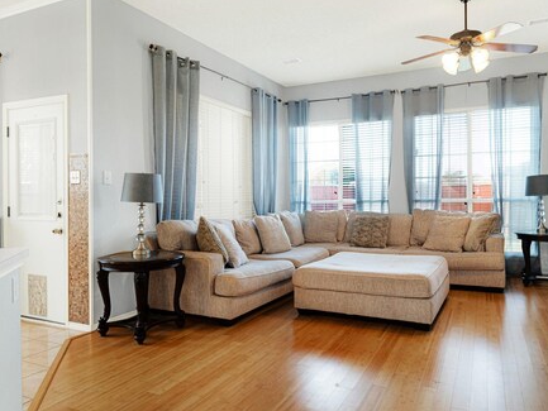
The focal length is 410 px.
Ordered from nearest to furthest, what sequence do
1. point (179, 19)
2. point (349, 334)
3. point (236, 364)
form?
1. point (236, 364)
2. point (349, 334)
3. point (179, 19)

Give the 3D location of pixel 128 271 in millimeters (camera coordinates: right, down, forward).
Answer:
(-1156, 524, 3408)

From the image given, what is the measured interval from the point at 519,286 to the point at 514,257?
53cm

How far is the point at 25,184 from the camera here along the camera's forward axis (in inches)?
166

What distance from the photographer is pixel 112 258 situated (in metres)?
3.56

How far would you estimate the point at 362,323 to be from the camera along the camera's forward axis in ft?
12.4

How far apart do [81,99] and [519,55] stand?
5.38 metres

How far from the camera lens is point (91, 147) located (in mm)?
3717

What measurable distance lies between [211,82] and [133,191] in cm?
230

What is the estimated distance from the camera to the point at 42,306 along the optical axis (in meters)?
4.09

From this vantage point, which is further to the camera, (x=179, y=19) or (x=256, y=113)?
(x=256, y=113)

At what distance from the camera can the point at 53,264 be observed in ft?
13.1

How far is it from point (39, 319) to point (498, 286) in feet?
16.2

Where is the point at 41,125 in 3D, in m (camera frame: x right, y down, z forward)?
(-2.20, -0.76, 4.08)

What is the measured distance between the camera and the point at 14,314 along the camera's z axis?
6.80ft

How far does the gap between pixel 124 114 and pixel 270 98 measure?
2.99 meters

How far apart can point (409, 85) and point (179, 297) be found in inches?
181

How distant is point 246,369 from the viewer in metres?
2.81

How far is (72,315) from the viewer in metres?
3.86

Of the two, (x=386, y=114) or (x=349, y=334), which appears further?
(x=386, y=114)

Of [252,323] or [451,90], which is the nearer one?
[252,323]

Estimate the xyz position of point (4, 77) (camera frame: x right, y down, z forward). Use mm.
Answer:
(-2682, -1284, 4300)

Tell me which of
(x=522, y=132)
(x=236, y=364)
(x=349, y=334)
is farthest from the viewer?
(x=522, y=132)
